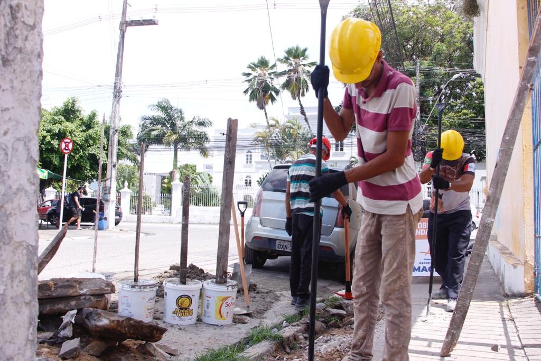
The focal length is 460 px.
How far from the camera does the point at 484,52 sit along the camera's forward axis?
41.9 ft

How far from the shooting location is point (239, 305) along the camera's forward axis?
527 centimetres

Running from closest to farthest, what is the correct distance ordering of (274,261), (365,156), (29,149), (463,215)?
1. (29,149)
2. (365,156)
3. (463,215)
4. (274,261)

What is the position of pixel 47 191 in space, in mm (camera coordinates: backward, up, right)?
(-22844, -545, -10941)

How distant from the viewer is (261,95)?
33.4 metres

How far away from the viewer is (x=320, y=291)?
6543mm

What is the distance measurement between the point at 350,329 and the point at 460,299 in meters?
1.62

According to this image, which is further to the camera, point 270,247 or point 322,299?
point 270,247

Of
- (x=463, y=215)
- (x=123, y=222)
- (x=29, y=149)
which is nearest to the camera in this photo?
(x=29, y=149)

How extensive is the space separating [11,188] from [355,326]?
2.18 meters

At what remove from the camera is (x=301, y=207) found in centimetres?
552

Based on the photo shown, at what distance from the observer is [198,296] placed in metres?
4.43

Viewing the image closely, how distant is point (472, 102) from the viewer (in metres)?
28.8

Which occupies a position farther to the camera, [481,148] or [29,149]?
[481,148]

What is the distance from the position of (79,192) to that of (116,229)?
2104 mm

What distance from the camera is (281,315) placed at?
198 inches

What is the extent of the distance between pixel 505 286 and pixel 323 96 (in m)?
4.58

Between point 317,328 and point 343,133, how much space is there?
236 cm

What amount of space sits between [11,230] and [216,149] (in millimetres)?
42663

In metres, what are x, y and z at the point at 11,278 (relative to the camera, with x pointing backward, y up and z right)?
(-1.53, -0.32, -0.85)

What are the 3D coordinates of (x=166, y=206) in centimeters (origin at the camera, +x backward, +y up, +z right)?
(-2772, -157, -622)

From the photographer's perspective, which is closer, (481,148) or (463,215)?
(463,215)

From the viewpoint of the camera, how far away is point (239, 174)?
55250 mm
